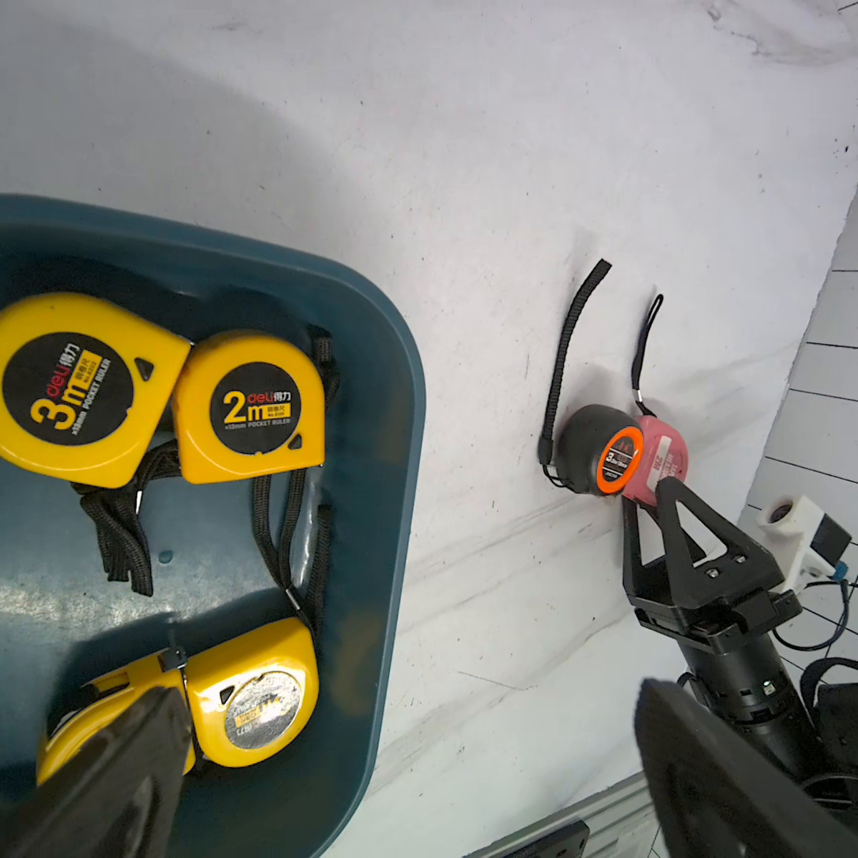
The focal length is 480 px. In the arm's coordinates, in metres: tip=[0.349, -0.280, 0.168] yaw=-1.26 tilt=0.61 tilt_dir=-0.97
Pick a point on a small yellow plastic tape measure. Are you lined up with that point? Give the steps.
Small yellow plastic tape measure: pixel (71, 370)
Where the gripper would land, going straight down: (225, 489)
Gap right in the image: about -0.043 m
Gap up in the image: about 0.049 m
Image right, in the arm's axes = (cos(yaw), sin(yaw)) = (cos(-1.26), sin(-1.26)) = (0.306, -0.952)
Image up, in the arm's axes = (-sin(yaw), cos(yaw)) = (0.952, 0.306)
Move = gap right * image right + gap up * image up = -0.043 * (0.306, -0.952) + 0.049 * (0.952, 0.306) = (0.033, 0.056) m
New position = tip + move = (0.349, -0.280) + (0.033, 0.056) = (0.382, -0.224) m
Length of the move = sqrt(0.033^2 + 0.056^2) = 0.065 m
Lined up (within 0.02 m)? 0.065 >= 0.02, so no
